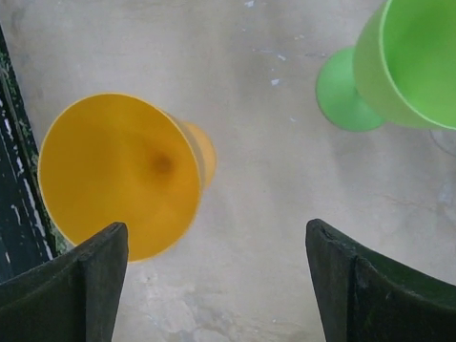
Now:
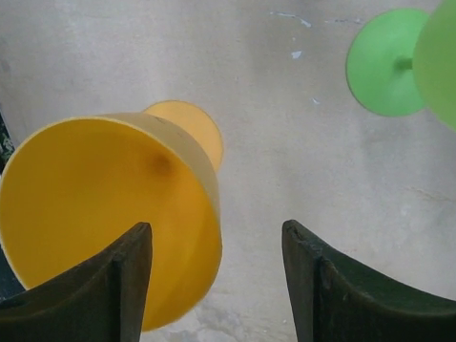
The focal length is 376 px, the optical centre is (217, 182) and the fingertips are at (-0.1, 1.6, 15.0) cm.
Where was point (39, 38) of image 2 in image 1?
[68, 71]
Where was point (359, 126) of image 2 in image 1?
[330, 140]
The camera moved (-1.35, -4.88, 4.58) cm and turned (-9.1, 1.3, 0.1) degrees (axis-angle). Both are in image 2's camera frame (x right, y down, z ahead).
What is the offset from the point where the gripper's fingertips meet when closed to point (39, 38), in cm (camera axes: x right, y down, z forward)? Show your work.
Match in image 1: (68, 71)
Lens distortion: small
Corrected for the turn = (68, 71) rotated by (9.1, -1.3, -0.1) degrees = (48, 1)
Parallax in y = 1 − 38 = -37 px
Pixels from centre = 1 − 182 = -181 px
Depth = (focal length × move down − pixels from centre × move ahead) ÷ parallax = (376 × (-4.88) − (-181) × 4.58) ÷ (-37) = (-1834.88 − (-828.98)) ÷ (-37) = -1005.9 ÷ (-37) = 27.2 cm
Right of the camera ≈ -13.0 cm
Down from the camera ≈ -10.6 cm
From the fingertips = (right, down, depth) − fingertips = (-13.0, -10.6, 27.2) − (-0.1, 1.6, 15.0) = (-12.9, -12.2, 12.2) cm
Between the fingers? no
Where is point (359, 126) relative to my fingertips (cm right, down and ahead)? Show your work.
Match in image 1: (330, 140)
Lens distortion: small
Corrected for the turn = (330, 140) rotated by (9.1, -1.3, -0.1) degrees = (324, 78)
Parallax in y = 78 − 126 = -48 px
Pixels from centre = 78 − 182 = -104 px
Depth = (focal length × move down − pixels from centre × move ahead) ÷ parallax = (376 × (-4.88) − (-104) × 4.58) ÷ (-48) = (-1834.88 − (-476.32)) ÷ (-48) = -1358.56 ÷ (-48) = 28.3 cm
Right of the camera = (x − centre x) × depth ÷ focal length = (359 − 217) × 28.3 ÷ 376 = 10.7 cm
Down from the camera = (y − centre y) × depth ÷ focal length = (126 − 182) × 28.3 ÷ 376 = -4.2 cm
From the fingertips = (right, down, depth) − fingertips = (10.7, -4.2, 28.3) − (-0.1, 1.6, 15.0) = (10.8, -5.8, 13.3) cm
Between the fingers? no
